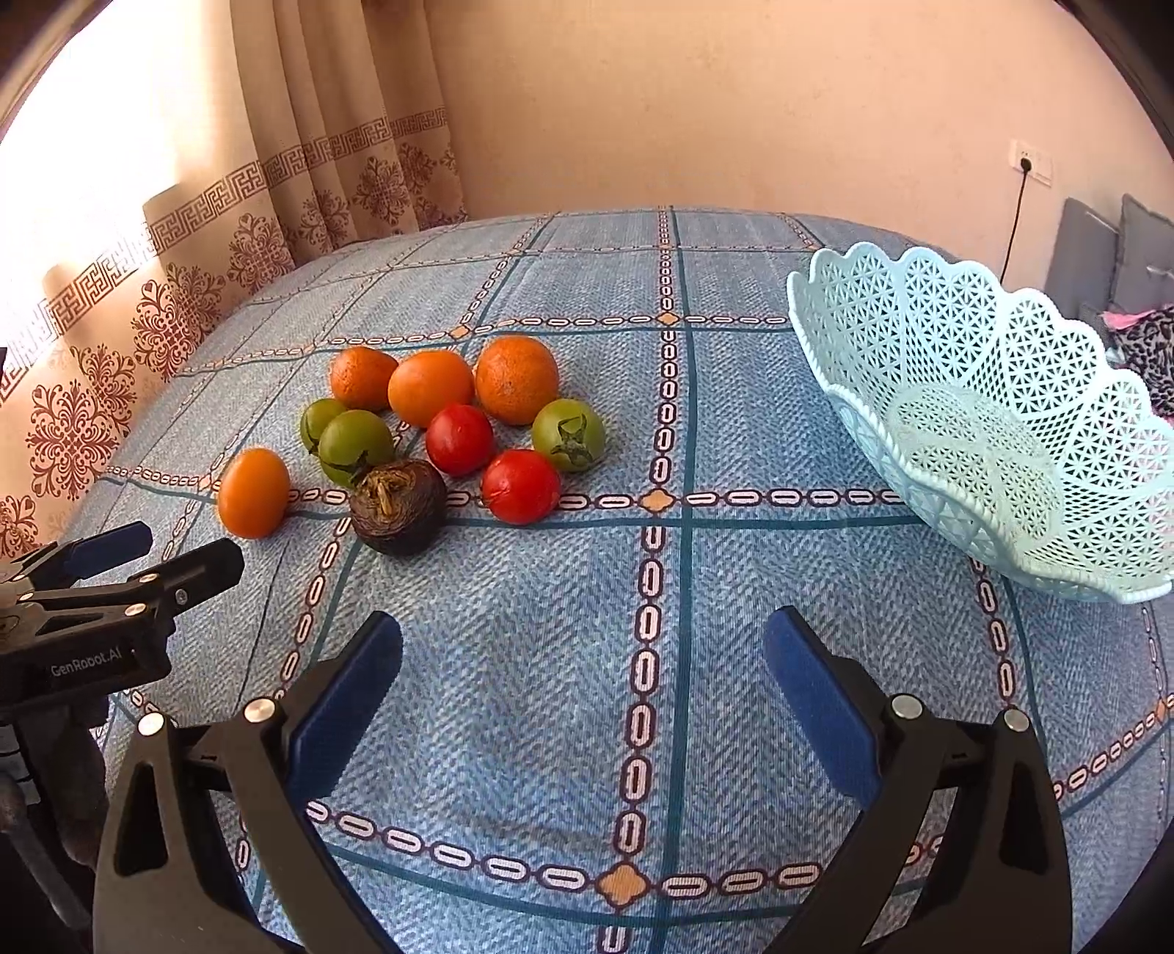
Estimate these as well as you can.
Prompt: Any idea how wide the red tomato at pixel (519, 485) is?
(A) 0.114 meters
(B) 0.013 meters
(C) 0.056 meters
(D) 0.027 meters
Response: D

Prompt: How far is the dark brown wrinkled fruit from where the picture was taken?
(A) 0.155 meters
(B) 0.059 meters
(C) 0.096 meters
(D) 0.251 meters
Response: A

